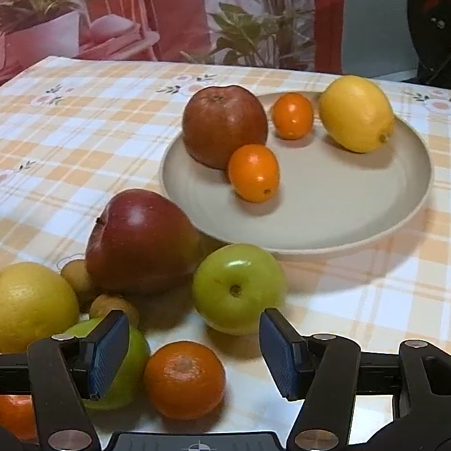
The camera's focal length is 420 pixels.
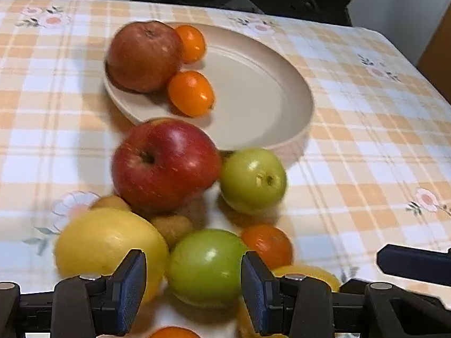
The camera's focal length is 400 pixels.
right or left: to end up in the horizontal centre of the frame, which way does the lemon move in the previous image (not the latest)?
left

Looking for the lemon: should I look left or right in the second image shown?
left

